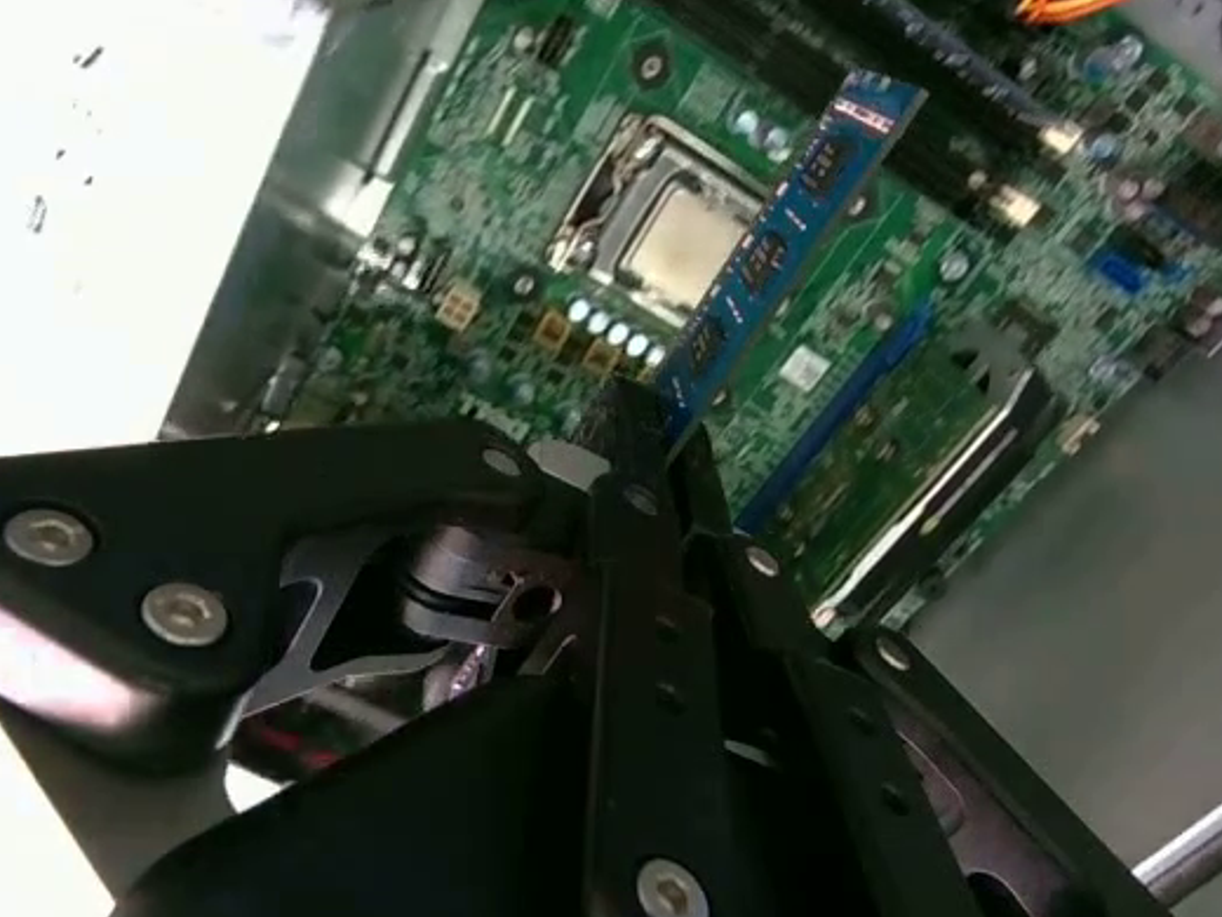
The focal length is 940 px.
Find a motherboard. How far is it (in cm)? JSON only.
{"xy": [1028, 255], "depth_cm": 29.4}
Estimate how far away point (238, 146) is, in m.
0.14
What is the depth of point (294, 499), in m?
0.09
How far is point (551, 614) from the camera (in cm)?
11.9
